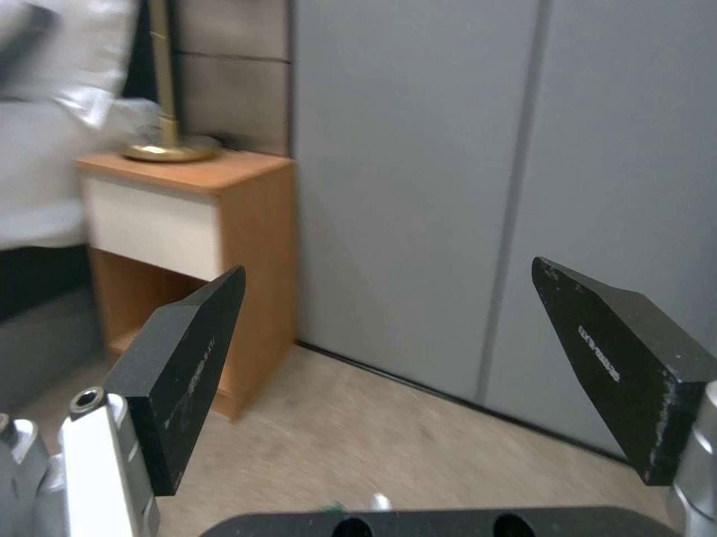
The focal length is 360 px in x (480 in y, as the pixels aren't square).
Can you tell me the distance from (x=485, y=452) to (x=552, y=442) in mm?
182

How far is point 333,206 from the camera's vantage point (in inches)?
37.35

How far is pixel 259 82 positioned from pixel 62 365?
2.450 ft

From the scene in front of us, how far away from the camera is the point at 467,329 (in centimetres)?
90.2

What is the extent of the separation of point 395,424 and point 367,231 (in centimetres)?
36.7

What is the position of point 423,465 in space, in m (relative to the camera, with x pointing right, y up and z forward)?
(0.139, -0.327, 0.796)

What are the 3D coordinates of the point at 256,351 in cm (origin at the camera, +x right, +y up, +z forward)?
(-26.5, -16.2, 92.3)

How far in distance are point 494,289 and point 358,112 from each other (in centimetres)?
44.7

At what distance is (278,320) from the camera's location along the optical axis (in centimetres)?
100.5

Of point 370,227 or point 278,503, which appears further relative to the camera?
point 370,227

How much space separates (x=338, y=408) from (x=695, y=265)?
0.784 meters

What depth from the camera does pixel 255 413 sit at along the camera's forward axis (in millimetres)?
868

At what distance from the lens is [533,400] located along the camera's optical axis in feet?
2.907

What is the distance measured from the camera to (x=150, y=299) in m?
1.031

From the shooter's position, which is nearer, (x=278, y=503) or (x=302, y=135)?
(x=278, y=503)

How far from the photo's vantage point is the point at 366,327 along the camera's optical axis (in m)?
1.006

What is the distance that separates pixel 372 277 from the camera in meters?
0.960

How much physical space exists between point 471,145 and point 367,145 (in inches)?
9.56

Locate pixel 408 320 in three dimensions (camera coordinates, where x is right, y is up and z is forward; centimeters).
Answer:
(12.5, -10.5, 95.4)

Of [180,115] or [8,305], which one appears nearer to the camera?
[8,305]

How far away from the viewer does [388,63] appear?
0.815 m
